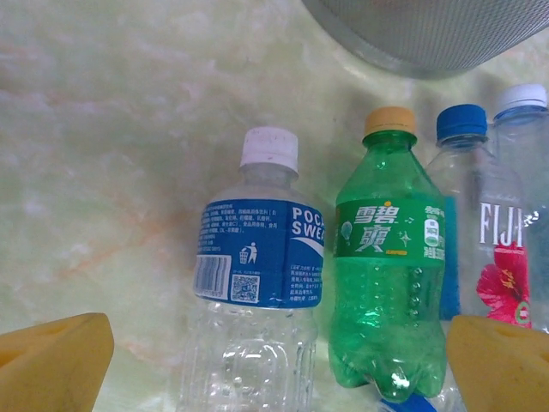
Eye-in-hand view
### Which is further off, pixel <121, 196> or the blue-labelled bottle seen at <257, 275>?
Probably pixel <121, 196>.

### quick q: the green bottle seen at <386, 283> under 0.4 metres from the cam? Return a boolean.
true

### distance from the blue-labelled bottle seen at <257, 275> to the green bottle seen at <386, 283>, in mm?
roughly 70 millimetres

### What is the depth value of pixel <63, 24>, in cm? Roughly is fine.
I'd say 20 centimetres.

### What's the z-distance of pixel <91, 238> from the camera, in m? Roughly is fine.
Somewhere near 0.18 metres.

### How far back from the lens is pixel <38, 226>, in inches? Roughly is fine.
It's about 7 inches away.

